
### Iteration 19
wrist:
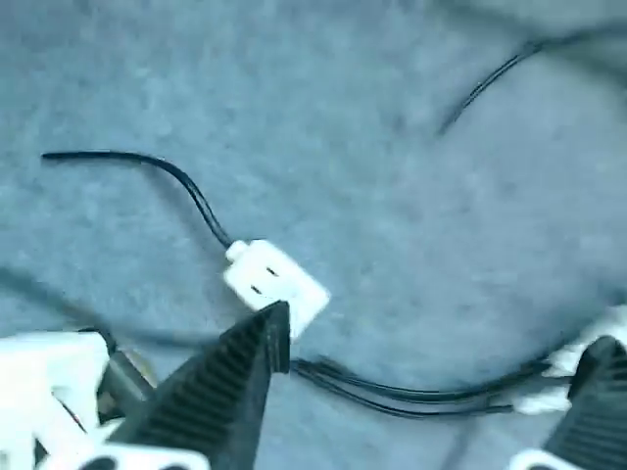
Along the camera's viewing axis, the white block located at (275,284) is 22.0cm out.

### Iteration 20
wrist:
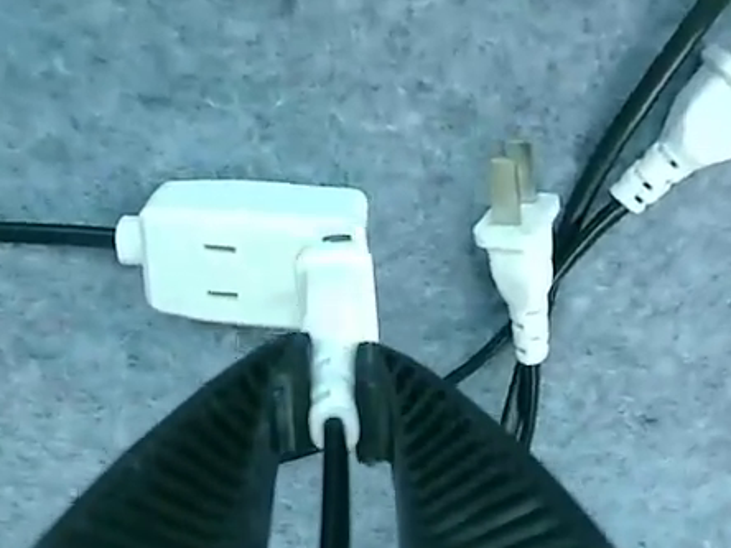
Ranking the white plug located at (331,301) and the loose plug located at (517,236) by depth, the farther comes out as the loose plug.
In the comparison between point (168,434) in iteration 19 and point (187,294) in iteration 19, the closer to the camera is point (168,434) in iteration 19.
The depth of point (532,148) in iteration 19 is 22.8cm.
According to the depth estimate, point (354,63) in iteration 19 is 23.2cm from the camera.
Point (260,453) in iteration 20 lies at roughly 10.3cm from the camera.
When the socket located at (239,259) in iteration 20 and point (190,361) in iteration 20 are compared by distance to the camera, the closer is the socket located at (239,259) in iteration 20.
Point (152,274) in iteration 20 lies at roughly 17.0cm from the camera.
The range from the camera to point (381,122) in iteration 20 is 16.7cm.
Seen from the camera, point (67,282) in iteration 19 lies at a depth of 24.5cm.
